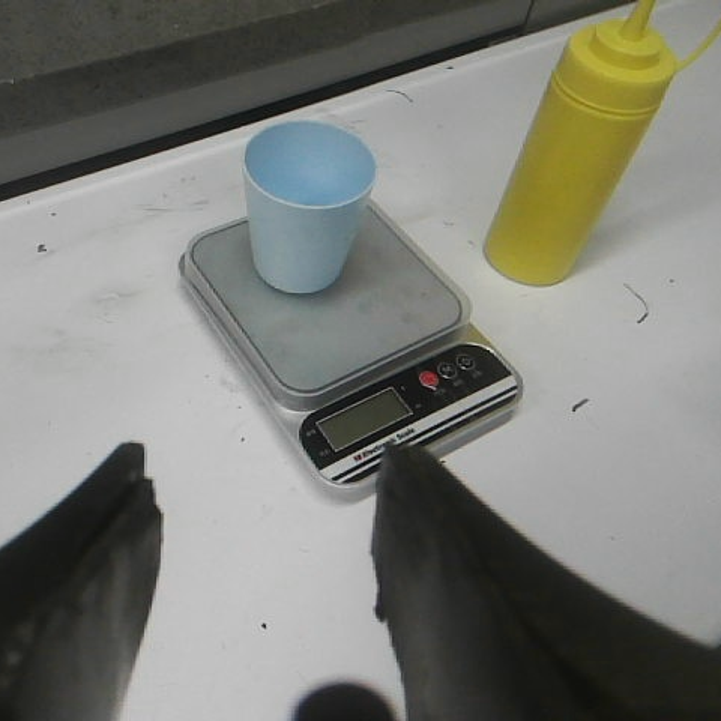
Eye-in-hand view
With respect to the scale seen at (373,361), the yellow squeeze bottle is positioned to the right in the frame.
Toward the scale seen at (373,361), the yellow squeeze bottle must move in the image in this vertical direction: down.
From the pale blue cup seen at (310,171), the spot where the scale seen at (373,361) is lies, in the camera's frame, 4 cm to the right, 11 cm down and 1 cm back.
